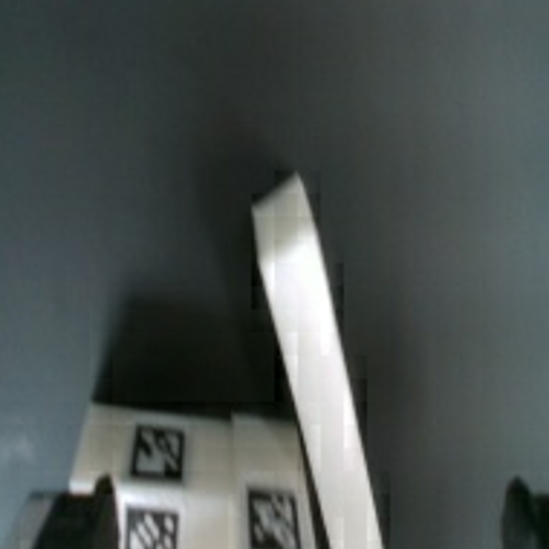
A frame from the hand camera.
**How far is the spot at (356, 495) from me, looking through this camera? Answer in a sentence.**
The camera is separated from the spot at (356, 495) by 18.7 cm.

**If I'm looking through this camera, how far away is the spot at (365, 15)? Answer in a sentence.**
The distance from the camera to the spot at (365, 15) is 17.0 cm.

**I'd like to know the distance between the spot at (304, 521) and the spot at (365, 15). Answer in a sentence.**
A string stretched from the spot at (304, 521) to the spot at (365, 15) would measure 11.1 cm.

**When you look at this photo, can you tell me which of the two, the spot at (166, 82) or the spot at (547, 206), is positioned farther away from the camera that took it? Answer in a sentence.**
Of the two, the spot at (166, 82) and the spot at (547, 206), the farther is the spot at (547, 206).

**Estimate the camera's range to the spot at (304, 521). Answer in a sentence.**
The spot at (304, 521) appears at a camera distance of 17.7 cm.

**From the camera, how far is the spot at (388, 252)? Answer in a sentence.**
From the lens, the spot at (388, 252) is about 19.4 cm away.

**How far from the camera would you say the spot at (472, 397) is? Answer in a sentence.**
Relative to the camera, the spot at (472, 397) sits at a depth of 21.7 cm.

